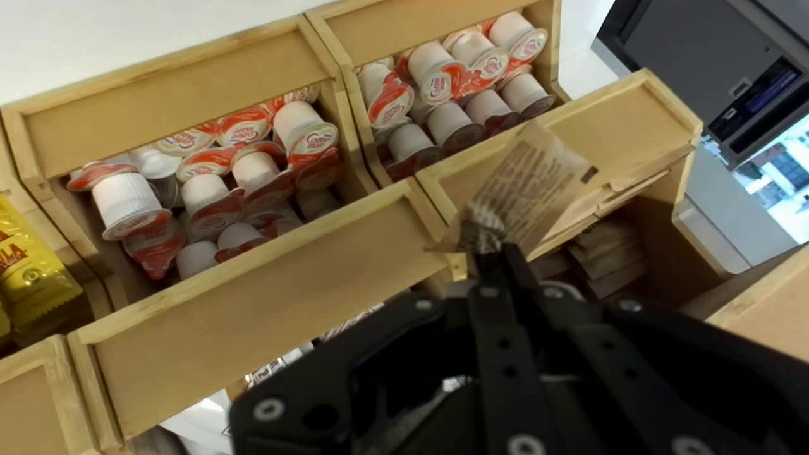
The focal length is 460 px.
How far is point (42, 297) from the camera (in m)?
0.23
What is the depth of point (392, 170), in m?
0.30
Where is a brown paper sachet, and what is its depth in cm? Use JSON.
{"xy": [527, 177], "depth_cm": 15.3}
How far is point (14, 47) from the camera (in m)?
0.21
